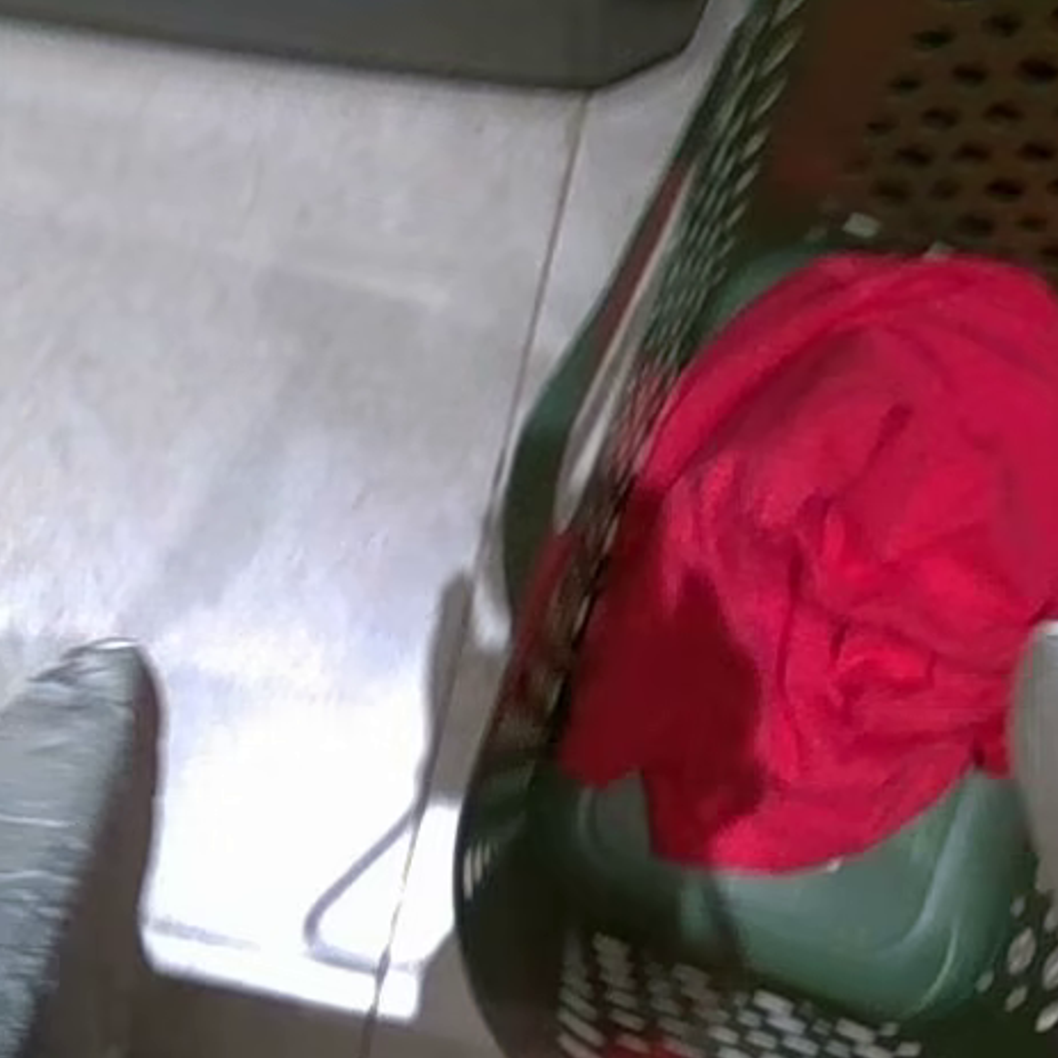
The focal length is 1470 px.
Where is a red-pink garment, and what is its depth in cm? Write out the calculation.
Position in the image: (883, 503)
Edges: (798, 866), (980, 260)
Span in the image = √((980 - 798)² + (866 - 260)²) = 633 px
True span ≈ 27.3 cm
Distance = focal length × true span / span in the image = 1470 × 27.3 / 633 = 63.4 cm
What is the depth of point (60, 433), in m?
0.686
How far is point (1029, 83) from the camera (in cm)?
50.5
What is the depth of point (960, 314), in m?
0.613
